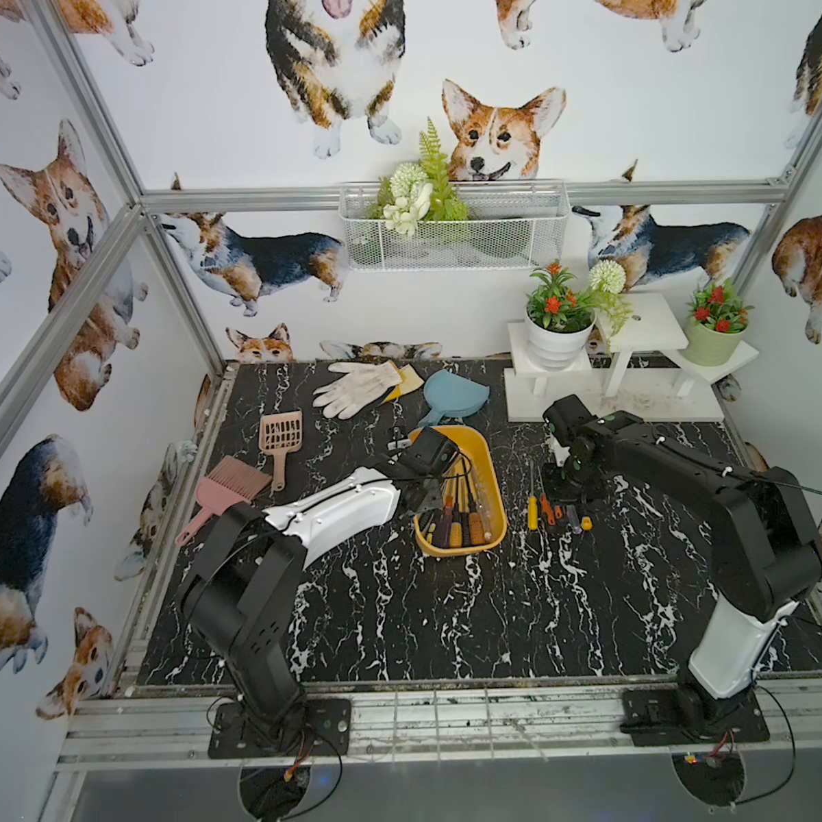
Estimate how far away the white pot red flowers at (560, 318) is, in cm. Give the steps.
True size ~ 19.4 cm
Edges: (560, 266), (560, 370)
Size in the image = 370 - 266 = 104 px
Focal length ~ 510 px
Depth = focal length * true size / size in the image = 510 * 19.4 / 104 = 95.1 cm
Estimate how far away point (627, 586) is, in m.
0.89
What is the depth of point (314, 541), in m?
0.51
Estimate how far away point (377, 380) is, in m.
1.18
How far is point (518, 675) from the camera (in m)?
0.80
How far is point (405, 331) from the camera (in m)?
1.21
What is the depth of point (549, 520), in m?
0.94
